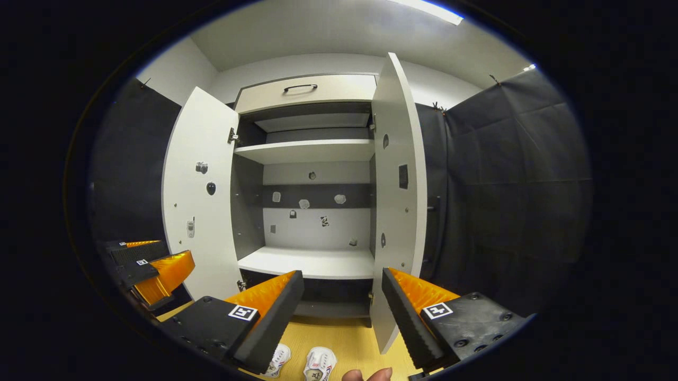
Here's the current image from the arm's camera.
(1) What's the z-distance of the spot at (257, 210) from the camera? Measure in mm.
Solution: 700
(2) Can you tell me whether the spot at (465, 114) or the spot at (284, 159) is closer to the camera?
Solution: spot at (284, 159)
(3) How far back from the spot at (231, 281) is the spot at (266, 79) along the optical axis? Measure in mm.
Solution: 629
